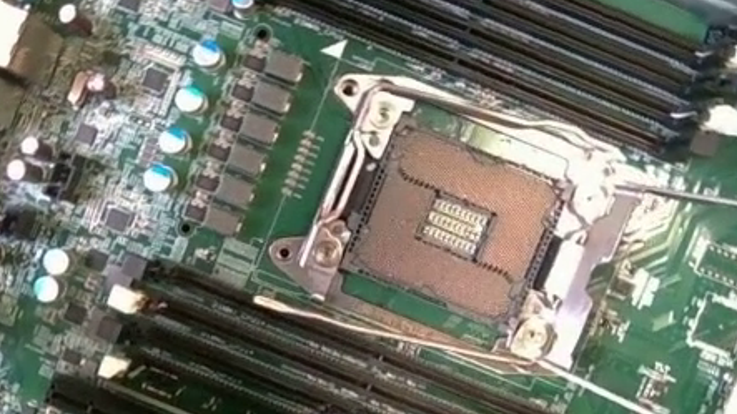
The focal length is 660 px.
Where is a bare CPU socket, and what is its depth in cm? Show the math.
Position in the image: (456, 216)
Edge pixels: (371, 194), (541, 257)
Span in the image = √((541 - 371)² + (257 - 194)²) = 181 px
Actual span ≈ 5.7 cm
Depth = focal length × actual span / span in the image = 660 × 5.7 / 181 = 20.8 cm
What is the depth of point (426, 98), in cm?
20.4
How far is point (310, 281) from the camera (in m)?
0.21
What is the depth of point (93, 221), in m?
0.21
